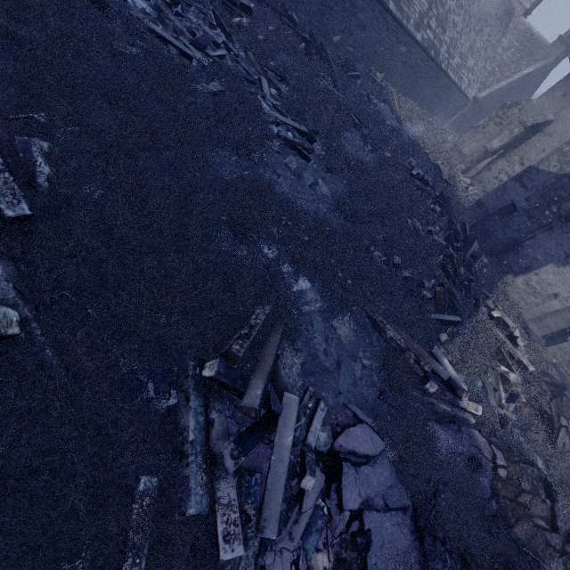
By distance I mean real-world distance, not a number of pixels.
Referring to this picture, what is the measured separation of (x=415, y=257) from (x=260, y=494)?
621 centimetres

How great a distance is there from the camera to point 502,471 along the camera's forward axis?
4730mm

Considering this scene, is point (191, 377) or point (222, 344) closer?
point (191, 377)

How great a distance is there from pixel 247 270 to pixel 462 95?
29602mm

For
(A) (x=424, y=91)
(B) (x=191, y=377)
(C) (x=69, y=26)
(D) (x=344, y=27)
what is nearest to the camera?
(B) (x=191, y=377)

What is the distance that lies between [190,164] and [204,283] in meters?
2.15

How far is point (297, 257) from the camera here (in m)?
4.94

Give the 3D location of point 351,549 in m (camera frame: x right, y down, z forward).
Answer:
(0.71, 2.82, 3.05)

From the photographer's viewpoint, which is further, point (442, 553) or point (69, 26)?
point (69, 26)

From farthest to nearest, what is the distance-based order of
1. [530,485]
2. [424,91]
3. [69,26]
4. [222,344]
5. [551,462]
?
[424,91] → [551,462] → [530,485] → [69,26] → [222,344]

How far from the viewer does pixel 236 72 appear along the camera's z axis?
6820 millimetres

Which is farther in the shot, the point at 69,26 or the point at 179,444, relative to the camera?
the point at 69,26

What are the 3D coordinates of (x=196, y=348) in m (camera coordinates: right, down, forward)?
(-0.96, 0.69, 3.08)

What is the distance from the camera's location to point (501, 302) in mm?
10375

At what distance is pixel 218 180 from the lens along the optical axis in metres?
4.89

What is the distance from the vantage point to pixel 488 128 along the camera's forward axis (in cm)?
1853

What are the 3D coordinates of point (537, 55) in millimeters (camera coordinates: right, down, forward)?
(22411, -20356, 25297)

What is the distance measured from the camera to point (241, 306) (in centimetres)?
363

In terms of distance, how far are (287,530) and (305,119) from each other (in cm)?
840

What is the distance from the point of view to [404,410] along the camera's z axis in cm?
470

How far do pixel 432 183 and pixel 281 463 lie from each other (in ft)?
39.4

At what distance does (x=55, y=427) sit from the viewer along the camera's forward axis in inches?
81.9

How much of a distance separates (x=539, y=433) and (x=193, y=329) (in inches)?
314
